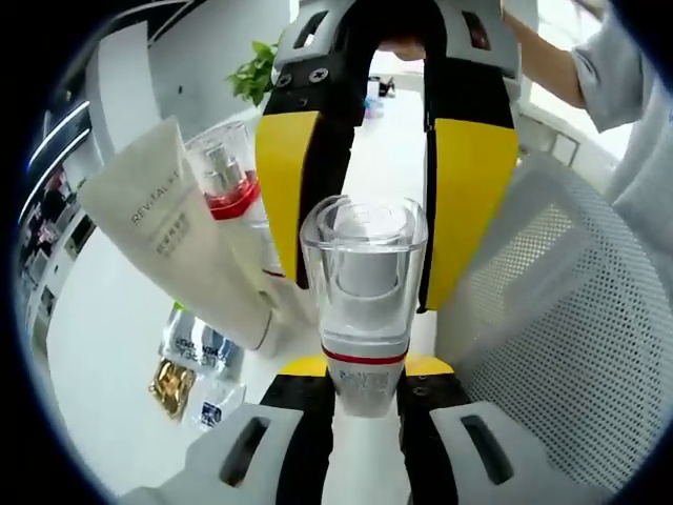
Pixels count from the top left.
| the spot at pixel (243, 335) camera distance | 13.0 cm |
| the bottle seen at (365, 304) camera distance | 5.5 cm |
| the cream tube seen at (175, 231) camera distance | 7.2 cm |
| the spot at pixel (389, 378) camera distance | 7.1 cm |
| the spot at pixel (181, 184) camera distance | 7.3 cm |
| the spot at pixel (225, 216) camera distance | 10.9 cm |
